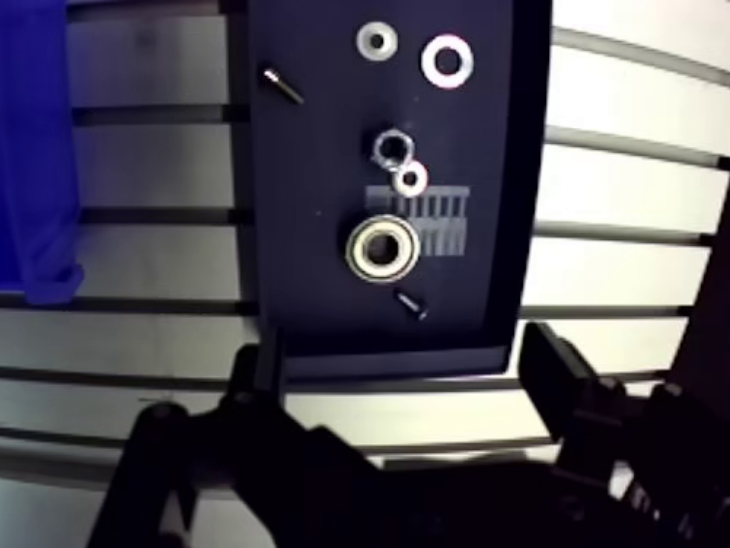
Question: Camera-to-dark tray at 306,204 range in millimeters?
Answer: 256 mm

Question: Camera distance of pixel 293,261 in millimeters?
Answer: 268 mm

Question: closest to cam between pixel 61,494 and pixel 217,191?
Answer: pixel 217,191

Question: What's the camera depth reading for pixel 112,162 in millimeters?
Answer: 240 mm

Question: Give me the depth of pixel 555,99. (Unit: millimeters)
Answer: 256 mm

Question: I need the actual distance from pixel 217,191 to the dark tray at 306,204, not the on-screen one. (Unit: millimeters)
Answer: 42 mm

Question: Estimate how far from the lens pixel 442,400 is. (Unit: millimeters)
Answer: 326 mm

